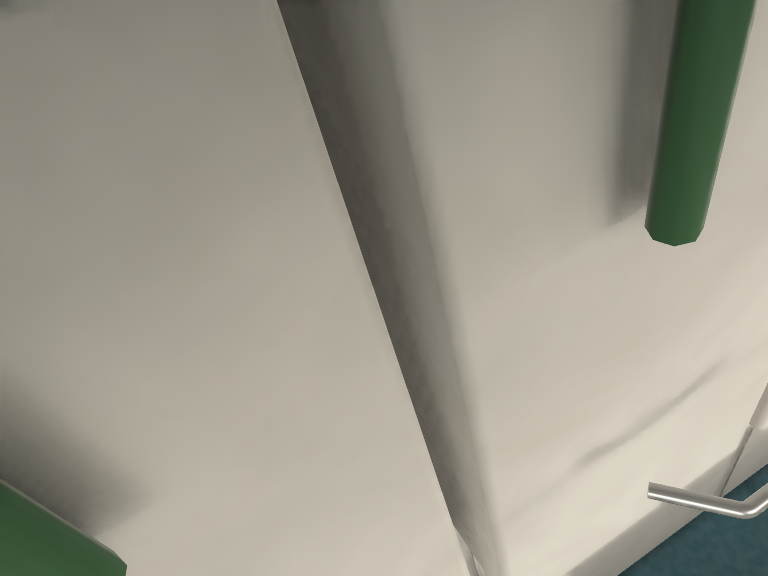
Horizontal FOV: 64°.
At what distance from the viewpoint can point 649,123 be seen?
18.54 inches

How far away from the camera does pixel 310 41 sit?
0.453 meters

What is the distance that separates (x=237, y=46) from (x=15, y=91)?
0.308ft

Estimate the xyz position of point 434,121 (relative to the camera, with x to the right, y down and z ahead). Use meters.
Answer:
(0.030, -0.099, 0.367)

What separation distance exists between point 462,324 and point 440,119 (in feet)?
0.643

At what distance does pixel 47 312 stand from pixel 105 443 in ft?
0.372

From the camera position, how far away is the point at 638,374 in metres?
0.762

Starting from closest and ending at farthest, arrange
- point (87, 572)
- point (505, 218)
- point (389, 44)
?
1. point (389, 44)
2. point (87, 572)
3. point (505, 218)

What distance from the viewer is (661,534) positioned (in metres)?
2.703

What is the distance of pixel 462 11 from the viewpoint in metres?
0.331

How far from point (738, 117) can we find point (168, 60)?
47.6 cm

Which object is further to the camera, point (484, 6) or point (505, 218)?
point (505, 218)

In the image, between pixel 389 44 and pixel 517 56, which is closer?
pixel 389 44

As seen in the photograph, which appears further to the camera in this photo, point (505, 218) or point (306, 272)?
point (505, 218)

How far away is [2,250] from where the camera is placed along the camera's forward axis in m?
0.286

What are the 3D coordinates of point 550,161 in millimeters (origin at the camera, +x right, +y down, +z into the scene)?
(119, -90, 440)

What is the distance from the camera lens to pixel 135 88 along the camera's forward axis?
10.72 inches

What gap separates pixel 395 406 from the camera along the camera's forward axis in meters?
0.531

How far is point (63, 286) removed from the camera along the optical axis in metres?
0.312

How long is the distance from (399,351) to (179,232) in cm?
49.5

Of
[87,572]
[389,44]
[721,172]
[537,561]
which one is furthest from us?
[537,561]

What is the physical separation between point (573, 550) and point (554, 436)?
483 mm

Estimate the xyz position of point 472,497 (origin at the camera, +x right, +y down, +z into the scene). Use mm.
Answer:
(125, 296, 871)
